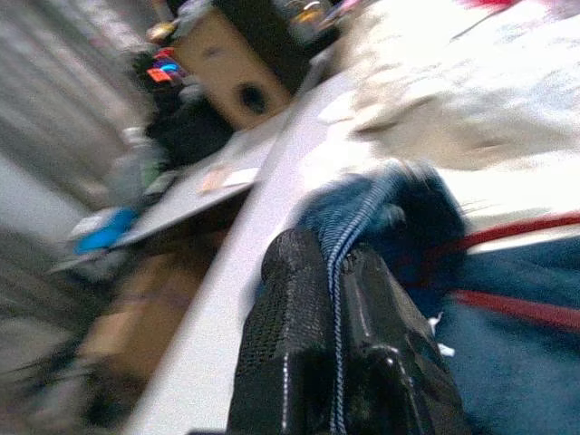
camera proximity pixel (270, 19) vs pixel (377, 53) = pixel (377, 53)
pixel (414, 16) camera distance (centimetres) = 42.5
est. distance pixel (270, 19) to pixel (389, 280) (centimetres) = 114.0
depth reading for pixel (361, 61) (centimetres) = 47.9
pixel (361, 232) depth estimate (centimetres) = 8.7
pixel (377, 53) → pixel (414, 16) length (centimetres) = 5.6
